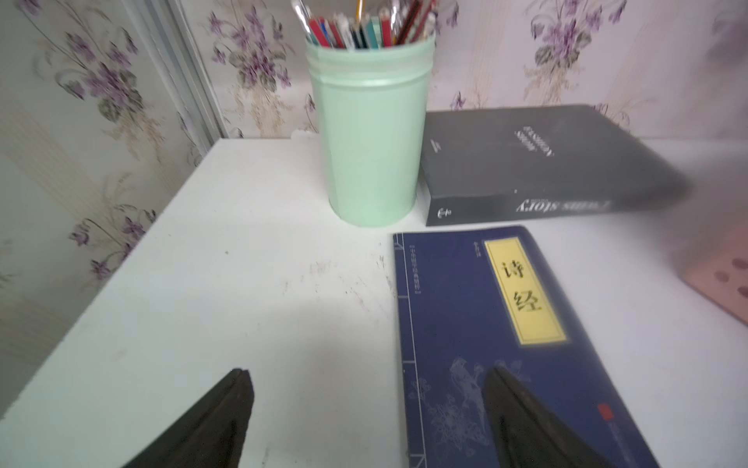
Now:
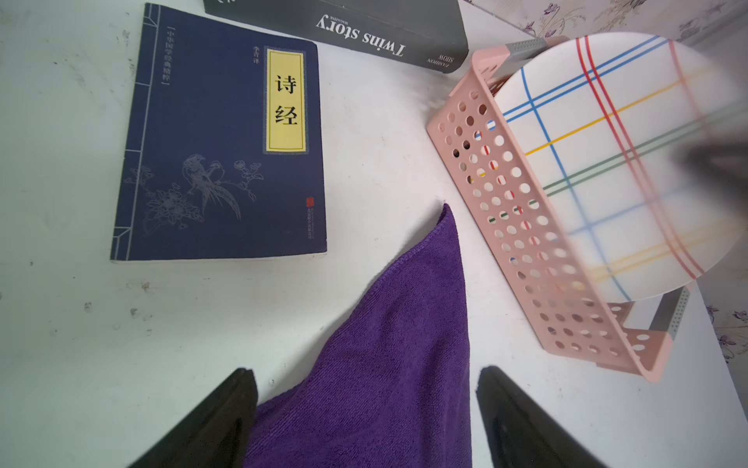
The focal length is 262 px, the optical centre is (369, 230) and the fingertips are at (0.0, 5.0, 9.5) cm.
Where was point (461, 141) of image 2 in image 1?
out of view
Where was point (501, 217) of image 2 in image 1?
out of view
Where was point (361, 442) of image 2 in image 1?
out of view
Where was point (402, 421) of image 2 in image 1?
out of view
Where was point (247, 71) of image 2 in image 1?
[475, 267]
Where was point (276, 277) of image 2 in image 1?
out of view
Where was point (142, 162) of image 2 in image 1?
[418, 374]
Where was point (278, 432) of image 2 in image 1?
out of view
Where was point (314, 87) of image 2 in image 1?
[542, 266]
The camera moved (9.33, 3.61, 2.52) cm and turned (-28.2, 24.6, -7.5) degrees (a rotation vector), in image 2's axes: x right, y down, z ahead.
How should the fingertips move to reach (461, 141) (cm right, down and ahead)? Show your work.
In image 1: out of view, so can't triangulate
Depth by eye: about 25.9 cm
Right of the camera: about 9.1 cm
Down from the camera: about -8.2 cm
Offset = (right, down, depth) - fingertips = (9.1, -8.2, 25.9) - (0.0, 5.0, 9.5) = (9.1, -13.2, 16.4) cm
Between the fingers? no
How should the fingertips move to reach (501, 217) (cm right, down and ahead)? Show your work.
In image 1: out of view, so can't triangulate
Depth by eye: about 25.5 cm
Right of the camera = (x - centre x) * depth / focal length = (501 - 369) * 25.5 / 262 = 12.8 cm
Down from the camera = (y - centre y) * depth / focal length = (217 - 230) * 25.5 / 262 = -1.3 cm
Offset = (right, down, depth) - fingertips = (12.8, -1.3, 25.5) - (0.0, 5.0, 9.5) = (12.8, -6.3, 16.0) cm
Between the fingers? no
